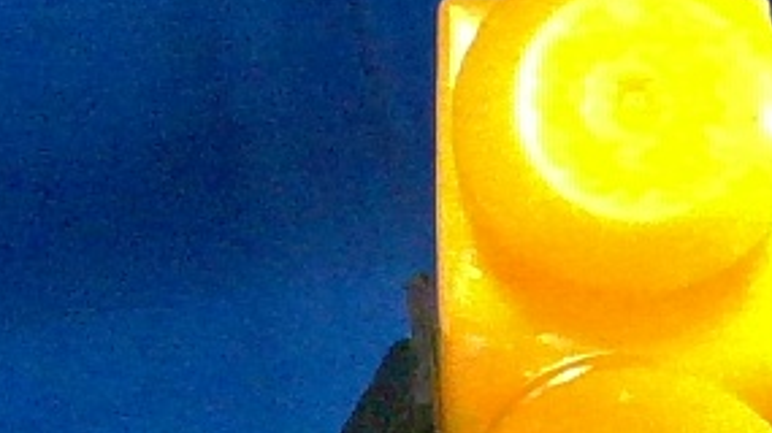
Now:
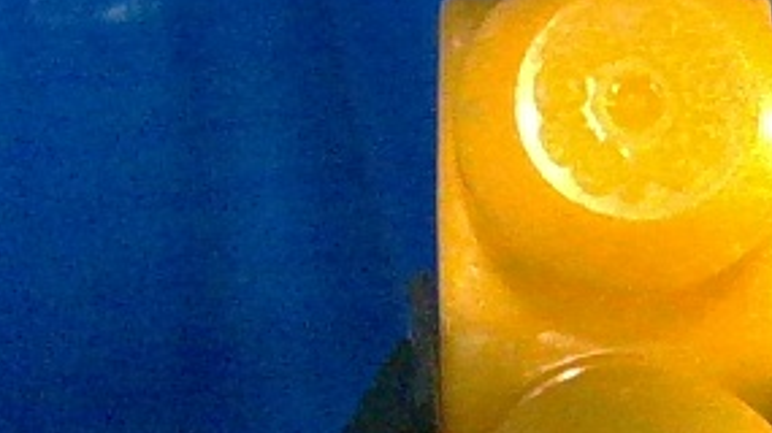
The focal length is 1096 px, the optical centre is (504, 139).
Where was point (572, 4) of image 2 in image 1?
moved
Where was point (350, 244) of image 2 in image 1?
[341, 58]
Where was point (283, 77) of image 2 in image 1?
out of view
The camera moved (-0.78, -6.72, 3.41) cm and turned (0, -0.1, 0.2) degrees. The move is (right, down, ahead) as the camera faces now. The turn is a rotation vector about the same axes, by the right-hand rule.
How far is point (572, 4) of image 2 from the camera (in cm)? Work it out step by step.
Match in image 1: it moved, so can't triangulate
Depth by eye ≈ 8.1 cm
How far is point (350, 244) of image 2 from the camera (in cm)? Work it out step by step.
Match in image 1: (341, 58)
Lens distortion: small
Without the rotation = (341, 58) rotated by (0, 0.1, -0.2) degrees = (343, 59)
Shift in y = 59 − 244 = -185 px
Pixels from centre = 59 − 139 = -80 px
Depth = (focal length × move down − pixels from centre × move ahead) ÷ shift = (1096 × (-6.72) − (-80) × 3.41) ÷ (-185) = (-7365.12 − (-272.8)) ÷ (-185) = -7092.32 ÷ (-185) = 38.3 cm
